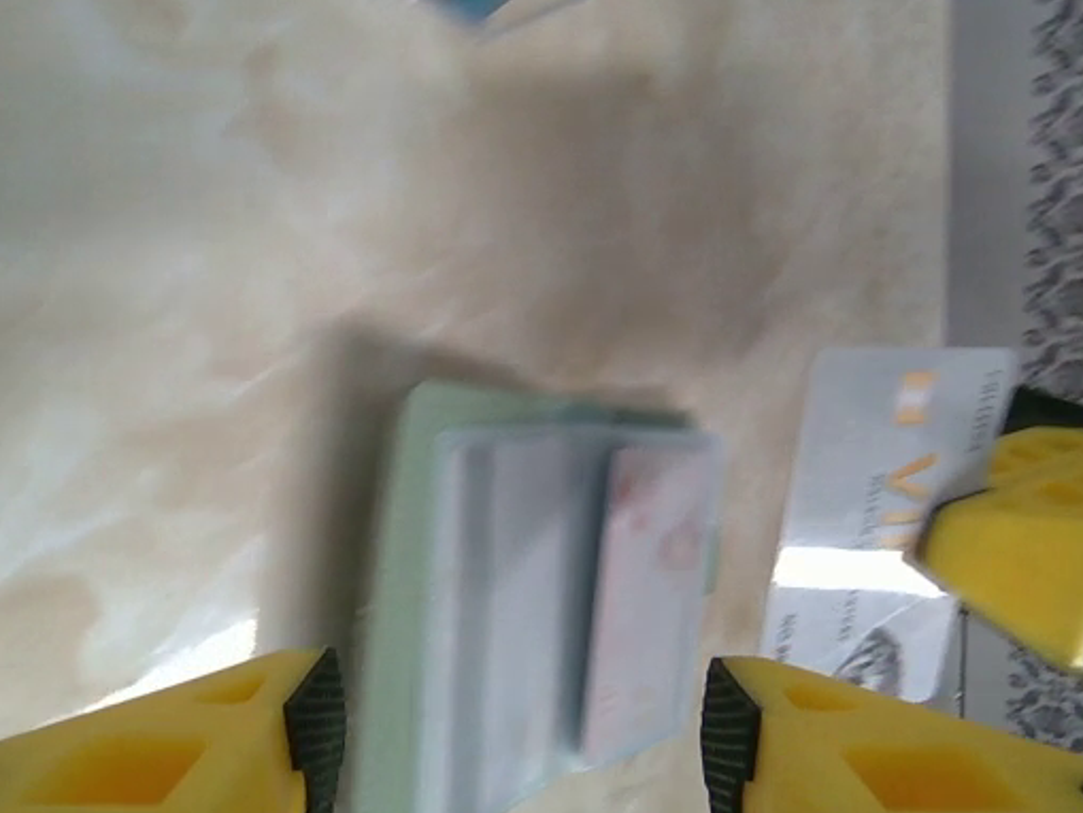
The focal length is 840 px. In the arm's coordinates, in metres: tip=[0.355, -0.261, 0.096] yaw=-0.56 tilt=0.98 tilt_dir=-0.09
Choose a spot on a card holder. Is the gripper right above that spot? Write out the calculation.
Card holder: at (513, 616)
Going straight down, the gripper lands at: (152, 567)
Error right in the image ~ 0.086 m
Error up in the image ~ -0.030 m
Image right, in the arm's axes = (cos(yaw), sin(yaw)) = (cos(-0.56), sin(-0.56)) = (0.847, -0.531)
Image up, in the arm's axes = (-sin(yaw), cos(yaw)) = (0.531, 0.847)
Move = error right * image right + error up * image up = 0.086 * (0.847, -0.531) + (-0.030) * (0.531, 0.847) = (0.057, -0.071) m
Target = tip + move = (0.355, -0.261) + (0.057, -0.071) = (0.412, -0.332) m
Length of the move = sqrt(0.057**2 + (-0.071)**2) = 0.091 m
Lined up (within 0.02 m)? 0.091 >= 0.02, so no
